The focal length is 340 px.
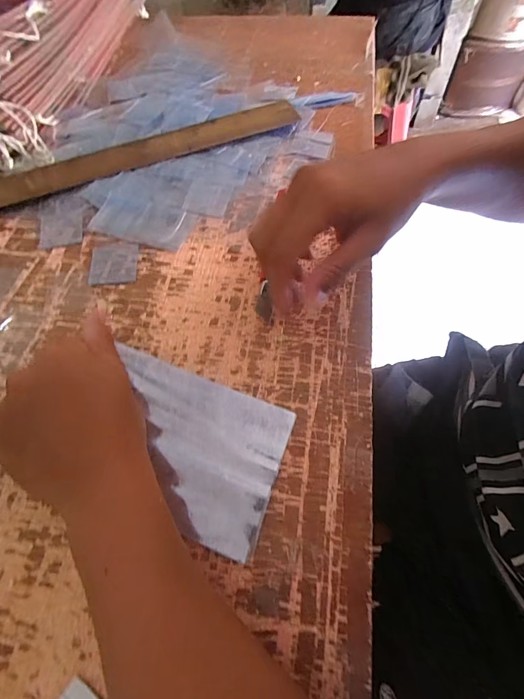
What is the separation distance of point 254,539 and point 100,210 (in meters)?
0.36

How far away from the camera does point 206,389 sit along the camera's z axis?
27.0 centimetres

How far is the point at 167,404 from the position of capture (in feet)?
0.86

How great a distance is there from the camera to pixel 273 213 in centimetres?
23.6

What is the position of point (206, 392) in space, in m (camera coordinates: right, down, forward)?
(-0.044, 0.034, 0.268)

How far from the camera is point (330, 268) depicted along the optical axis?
0.770 feet

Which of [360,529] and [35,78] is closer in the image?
[360,529]

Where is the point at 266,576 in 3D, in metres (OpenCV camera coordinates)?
(0.003, 0.146, 0.216)

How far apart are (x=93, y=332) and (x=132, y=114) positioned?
359 millimetres

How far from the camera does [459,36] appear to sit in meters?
1.59

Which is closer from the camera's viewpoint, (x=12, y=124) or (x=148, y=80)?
(x=12, y=124)

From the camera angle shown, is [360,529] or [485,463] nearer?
[360,529]

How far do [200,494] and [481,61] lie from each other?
244.4 cm

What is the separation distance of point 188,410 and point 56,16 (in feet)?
1.96

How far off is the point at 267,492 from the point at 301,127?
436mm

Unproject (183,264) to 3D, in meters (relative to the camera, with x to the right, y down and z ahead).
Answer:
(-0.079, -0.086, 0.339)

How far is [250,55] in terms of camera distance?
522 millimetres

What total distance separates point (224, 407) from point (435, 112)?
7.749 feet

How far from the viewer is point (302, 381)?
27.8 centimetres

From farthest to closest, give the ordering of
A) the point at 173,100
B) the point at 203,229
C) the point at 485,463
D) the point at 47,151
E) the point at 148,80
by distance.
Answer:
the point at 148,80 > the point at 173,100 > the point at 47,151 > the point at 203,229 > the point at 485,463

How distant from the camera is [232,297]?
12.55 inches

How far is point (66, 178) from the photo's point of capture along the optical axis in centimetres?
39.7

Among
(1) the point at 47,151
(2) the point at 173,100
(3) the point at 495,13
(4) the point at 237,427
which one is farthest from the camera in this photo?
(3) the point at 495,13
